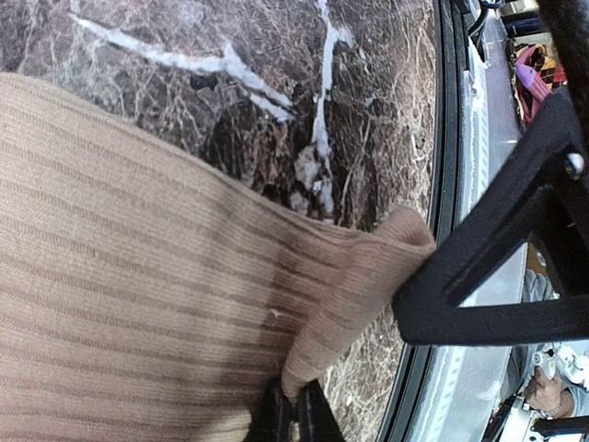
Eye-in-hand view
Of the spot at pixel (438, 338) and the spot at pixel (539, 352), the one sitting further away is the spot at pixel (539, 352).
Of the spot at pixel (147, 273) and the spot at pixel (258, 223), the one sitting further away is the spot at pixel (258, 223).
Of the spot at pixel (108, 211) and the spot at pixel (251, 298), the one sitting further away is the spot at pixel (251, 298).
The spot at pixel (173, 56) appears at a camera distance of 7.3cm.
Measured point to point, the spot at pixel (438, 338) and the spot at pixel (539, 352) are 95.7cm apart.
